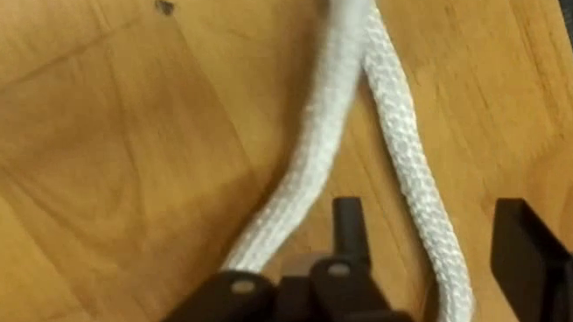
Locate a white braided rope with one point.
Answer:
[395, 105]

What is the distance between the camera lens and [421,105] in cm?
25.1

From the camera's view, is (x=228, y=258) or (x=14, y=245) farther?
(x=228, y=258)

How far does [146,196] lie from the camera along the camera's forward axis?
0.226 meters

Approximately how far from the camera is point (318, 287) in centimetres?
12.1

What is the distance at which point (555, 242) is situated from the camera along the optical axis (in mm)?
138

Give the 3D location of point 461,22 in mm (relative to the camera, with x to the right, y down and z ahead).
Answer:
(68, -54, 247)

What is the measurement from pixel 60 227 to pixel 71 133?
1.29 inches

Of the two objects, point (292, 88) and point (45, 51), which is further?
point (292, 88)

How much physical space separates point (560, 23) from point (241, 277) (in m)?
0.204

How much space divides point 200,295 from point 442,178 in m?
0.166

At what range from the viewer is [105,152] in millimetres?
218

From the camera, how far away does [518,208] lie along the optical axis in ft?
0.510

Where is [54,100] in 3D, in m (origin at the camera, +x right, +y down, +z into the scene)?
(-0.074, -0.020, 0.209)

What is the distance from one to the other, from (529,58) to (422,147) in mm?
59

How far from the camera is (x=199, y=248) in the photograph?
0.237 m

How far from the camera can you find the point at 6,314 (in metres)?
0.222

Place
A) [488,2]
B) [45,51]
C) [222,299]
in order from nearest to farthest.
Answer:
[222,299], [45,51], [488,2]
